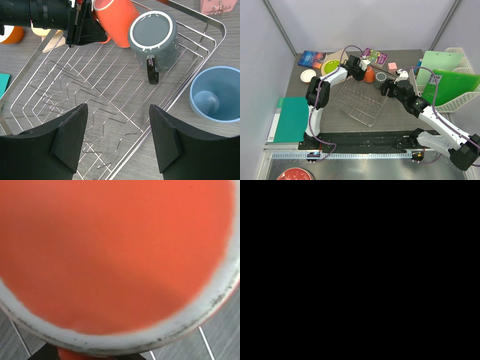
The point at (143, 258) has a depth from the camera of 0.082 m.
Along the camera's viewing axis, the orange mug at pixel (106, 205) is 0.083 m out.
Between the point at (16, 344) and the point at (201, 301), the one closer to the camera is the point at (201, 301).
The estimated distance from the orange mug at pixel (106, 205) to the point at (16, 344) is 0.133 m.
The distance of the point at (34, 247) from the point at (143, 258) is about 0.029 m.
The point at (239, 314) lies at roughly 0.205 m from the camera.
The point at (201, 301) lies at a distance from the point at (21, 305) of about 0.047 m.
